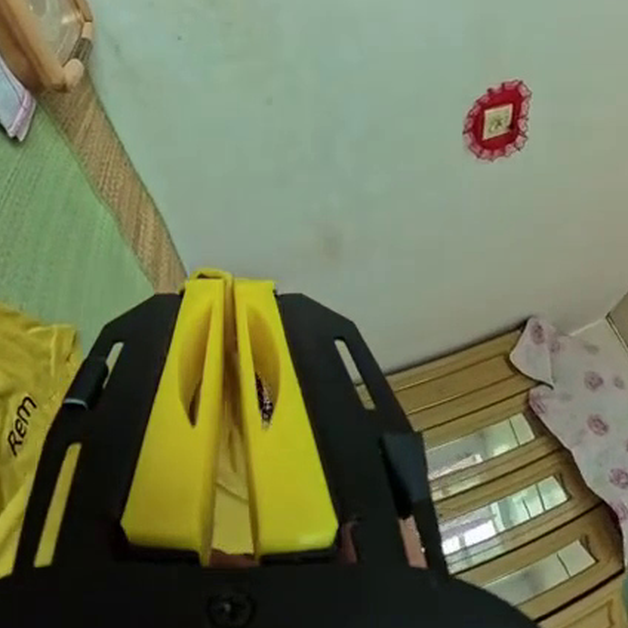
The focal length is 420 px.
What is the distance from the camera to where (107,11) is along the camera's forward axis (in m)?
0.803

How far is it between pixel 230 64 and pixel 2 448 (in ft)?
3.653

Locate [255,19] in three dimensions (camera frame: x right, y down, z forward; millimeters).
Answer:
(-128, -801, 963)

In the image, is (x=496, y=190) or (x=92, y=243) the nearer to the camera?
(x=92, y=243)

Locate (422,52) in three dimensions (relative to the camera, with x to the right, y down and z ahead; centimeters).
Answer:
(38.5, -82.7, 118.4)

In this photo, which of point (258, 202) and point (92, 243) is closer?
point (92, 243)

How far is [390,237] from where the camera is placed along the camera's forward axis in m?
1.850

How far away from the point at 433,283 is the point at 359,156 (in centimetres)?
100.7

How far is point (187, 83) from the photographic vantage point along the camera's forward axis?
41.12 inches

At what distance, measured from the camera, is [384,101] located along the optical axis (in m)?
1.293

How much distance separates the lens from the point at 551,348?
282.9cm

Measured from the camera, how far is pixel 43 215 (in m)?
0.582

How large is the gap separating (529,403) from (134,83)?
2872 mm

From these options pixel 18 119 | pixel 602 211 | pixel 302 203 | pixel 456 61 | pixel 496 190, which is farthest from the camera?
pixel 602 211

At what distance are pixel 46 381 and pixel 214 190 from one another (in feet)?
3.428

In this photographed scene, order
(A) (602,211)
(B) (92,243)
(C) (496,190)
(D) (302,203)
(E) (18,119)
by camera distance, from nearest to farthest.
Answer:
(E) (18,119) → (B) (92,243) → (D) (302,203) → (C) (496,190) → (A) (602,211)

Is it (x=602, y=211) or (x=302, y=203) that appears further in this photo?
(x=602, y=211)

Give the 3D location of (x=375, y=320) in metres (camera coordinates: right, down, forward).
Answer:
(0.350, 0.038, 2.369)

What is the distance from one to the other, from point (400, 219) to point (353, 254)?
0.259 meters

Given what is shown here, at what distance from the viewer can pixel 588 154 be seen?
5.784 ft

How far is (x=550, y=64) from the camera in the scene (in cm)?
132.4

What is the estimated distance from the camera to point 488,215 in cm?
190.5

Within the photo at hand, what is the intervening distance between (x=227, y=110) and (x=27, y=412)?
1057 mm
